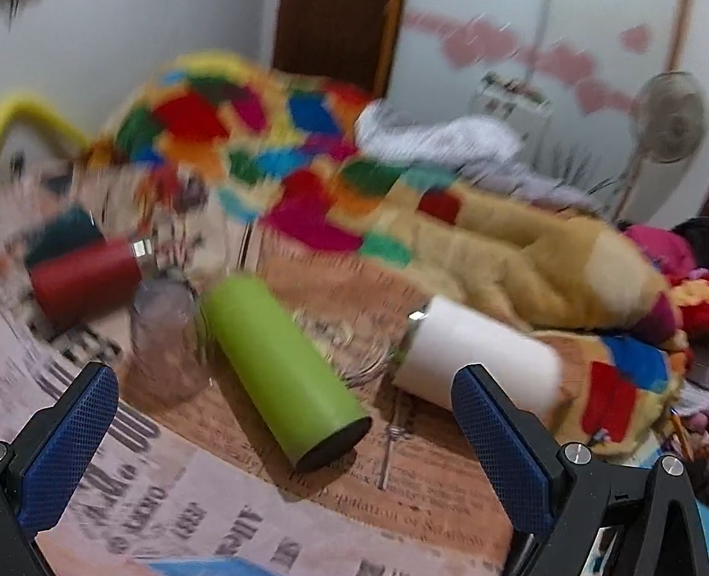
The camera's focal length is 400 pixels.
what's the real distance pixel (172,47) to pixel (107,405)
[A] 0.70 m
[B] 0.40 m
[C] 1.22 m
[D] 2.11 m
D
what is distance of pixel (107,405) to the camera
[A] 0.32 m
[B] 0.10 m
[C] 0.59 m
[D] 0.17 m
B
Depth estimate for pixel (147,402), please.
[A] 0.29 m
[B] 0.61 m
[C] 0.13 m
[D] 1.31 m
A
